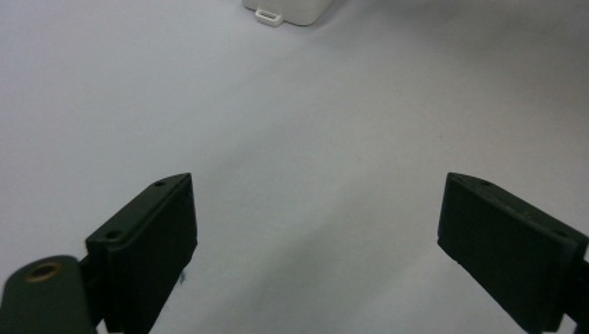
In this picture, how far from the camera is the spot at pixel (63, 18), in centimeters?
26.1 cm.
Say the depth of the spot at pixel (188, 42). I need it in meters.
0.238 m.
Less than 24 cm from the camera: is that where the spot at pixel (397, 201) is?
Yep.
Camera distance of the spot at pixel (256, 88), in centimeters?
21.0 cm.
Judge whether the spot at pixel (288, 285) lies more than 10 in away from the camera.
Nope.
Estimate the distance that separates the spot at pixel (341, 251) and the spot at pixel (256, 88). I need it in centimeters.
12.4 cm.
